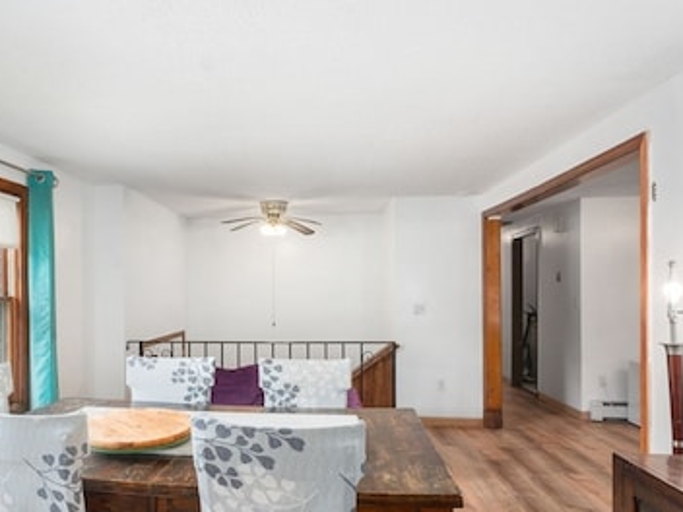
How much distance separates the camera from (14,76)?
2.19m

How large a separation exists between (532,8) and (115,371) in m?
3.85

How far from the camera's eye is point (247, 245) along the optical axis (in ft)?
21.9

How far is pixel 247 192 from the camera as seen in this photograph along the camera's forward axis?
4920mm

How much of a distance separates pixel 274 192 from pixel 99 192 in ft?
5.10

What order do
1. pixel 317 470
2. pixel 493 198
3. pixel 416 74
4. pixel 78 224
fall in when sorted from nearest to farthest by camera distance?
1. pixel 317 470
2. pixel 416 74
3. pixel 78 224
4. pixel 493 198

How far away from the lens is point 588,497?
360 cm

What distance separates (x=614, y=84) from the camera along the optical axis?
2.72 m

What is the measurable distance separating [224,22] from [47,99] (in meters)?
1.17

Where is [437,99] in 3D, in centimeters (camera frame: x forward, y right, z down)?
(278, 44, -75)

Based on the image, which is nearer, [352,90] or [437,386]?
[352,90]

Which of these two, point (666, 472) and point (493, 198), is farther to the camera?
point (493, 198)

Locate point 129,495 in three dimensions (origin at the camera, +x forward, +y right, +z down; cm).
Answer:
(152, -67, 75)

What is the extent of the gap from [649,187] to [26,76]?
114 inches

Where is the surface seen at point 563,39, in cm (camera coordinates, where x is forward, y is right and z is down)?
(221, 80, -79)

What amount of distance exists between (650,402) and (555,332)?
12.8ft

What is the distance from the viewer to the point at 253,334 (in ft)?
21.7

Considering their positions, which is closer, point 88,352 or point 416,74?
point 416,74

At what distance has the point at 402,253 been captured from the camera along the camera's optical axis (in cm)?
562

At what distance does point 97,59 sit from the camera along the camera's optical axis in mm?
2074

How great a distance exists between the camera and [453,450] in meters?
4.56

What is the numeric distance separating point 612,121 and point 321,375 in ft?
6.83

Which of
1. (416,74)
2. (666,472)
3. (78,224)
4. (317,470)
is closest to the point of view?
(317,470)
